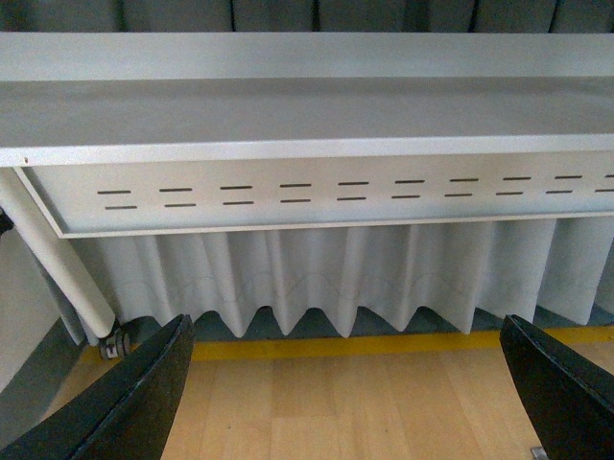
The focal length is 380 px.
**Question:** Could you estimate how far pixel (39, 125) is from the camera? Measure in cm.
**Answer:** ~43.1 cm

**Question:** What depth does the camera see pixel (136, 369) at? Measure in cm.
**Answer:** ~7.6 cm

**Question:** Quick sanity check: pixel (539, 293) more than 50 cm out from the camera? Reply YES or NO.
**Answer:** YES

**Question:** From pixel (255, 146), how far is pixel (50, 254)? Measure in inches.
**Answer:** ~14.6 in

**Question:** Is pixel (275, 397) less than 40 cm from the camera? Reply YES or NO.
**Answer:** NO

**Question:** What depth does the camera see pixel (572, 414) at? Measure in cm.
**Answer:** ~7.5 cm

